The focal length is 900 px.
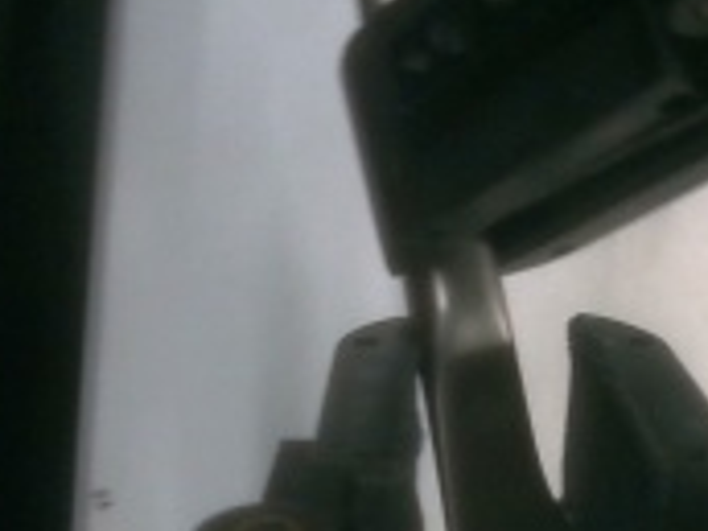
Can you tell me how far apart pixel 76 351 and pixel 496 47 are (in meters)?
0.085

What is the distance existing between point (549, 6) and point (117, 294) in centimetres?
8.9

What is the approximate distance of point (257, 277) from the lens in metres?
0.149

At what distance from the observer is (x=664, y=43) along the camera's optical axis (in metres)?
0.069

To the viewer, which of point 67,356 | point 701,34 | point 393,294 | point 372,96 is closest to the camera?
point 701,34

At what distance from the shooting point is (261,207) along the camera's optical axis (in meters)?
0.153

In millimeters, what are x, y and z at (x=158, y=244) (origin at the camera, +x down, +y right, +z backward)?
(-3, -31, -145)

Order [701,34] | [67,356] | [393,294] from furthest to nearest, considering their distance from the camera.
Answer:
[393,294] > [67,356] > [701,34]

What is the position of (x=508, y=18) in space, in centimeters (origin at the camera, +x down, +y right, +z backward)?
(-2.1, 1.3, -7.8)

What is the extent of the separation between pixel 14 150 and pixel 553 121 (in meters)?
0.112

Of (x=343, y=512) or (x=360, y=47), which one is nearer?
(x=343, y=512)

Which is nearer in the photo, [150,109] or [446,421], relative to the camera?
[446,421]

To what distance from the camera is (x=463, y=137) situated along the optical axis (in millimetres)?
83

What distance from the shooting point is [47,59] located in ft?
0.523

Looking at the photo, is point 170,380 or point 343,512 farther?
point 170,380

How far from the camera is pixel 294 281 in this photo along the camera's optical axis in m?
0.152

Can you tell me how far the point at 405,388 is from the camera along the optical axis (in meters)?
0.086

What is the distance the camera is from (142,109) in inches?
5.91

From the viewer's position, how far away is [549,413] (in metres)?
0.163

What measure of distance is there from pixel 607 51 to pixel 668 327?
0.391 ft

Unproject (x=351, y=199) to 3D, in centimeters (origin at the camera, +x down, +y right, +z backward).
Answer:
(-1.1, 0.0, -16.0)
